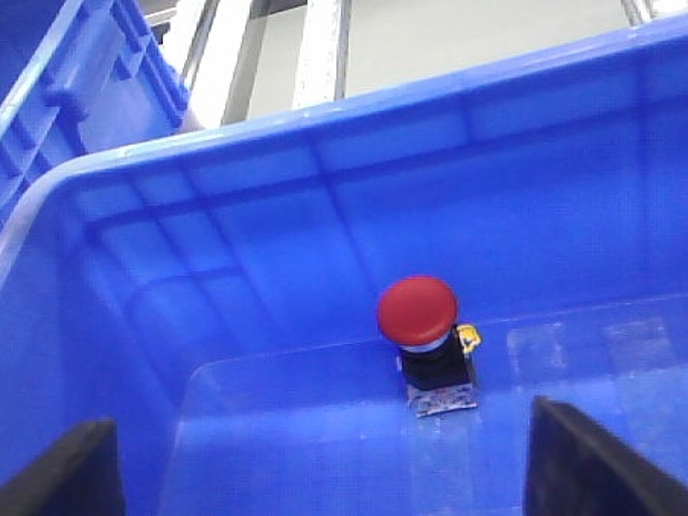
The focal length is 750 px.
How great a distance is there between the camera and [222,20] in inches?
31.56

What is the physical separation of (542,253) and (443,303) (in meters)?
0.070

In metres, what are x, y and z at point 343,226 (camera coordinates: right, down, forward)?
(0.000, -0.016, 0.376)

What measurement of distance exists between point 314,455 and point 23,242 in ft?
0.607

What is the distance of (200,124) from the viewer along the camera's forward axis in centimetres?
66.1

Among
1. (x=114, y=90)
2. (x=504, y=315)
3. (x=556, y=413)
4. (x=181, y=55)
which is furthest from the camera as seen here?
(x=181, y=55)

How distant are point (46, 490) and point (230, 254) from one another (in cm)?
31.0

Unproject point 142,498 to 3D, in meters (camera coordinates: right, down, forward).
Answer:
(-0.107, 0.127, 0.393)

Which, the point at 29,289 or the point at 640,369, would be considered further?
the point at 640,369

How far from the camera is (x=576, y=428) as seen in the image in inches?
4.07

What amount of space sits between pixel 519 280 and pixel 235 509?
7.60 inches

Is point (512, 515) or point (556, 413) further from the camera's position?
point (512, 515)

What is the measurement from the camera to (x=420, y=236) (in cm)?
38.0

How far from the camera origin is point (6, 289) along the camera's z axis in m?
0.321

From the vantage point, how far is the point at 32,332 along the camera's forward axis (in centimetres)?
33.1

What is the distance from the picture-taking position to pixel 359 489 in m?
0.384

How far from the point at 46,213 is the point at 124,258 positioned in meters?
0.055

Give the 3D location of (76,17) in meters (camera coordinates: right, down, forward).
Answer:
(-0.188, -0.169, 0.522)

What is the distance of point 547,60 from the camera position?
1.032 ft

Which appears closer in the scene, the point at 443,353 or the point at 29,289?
the point at 29,289

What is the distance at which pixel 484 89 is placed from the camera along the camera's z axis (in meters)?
0.318

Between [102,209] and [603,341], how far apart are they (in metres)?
0.268

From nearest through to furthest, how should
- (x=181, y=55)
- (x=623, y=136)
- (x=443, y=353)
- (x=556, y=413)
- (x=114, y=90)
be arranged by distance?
(x=556, y=413) → (x=623, y=136) → (x=443, y=353) → (x=114, y=90) → (x=181, y=55)
